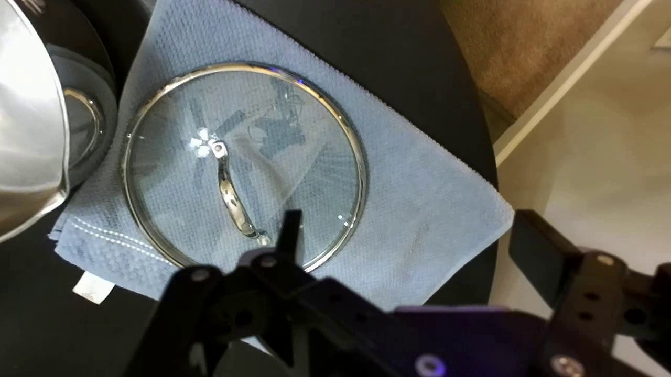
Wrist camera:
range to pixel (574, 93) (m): 1.02
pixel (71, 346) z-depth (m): 0.48
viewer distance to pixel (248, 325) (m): 0.12
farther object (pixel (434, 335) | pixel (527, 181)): pixel (527, 181)
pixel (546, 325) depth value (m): 0.08
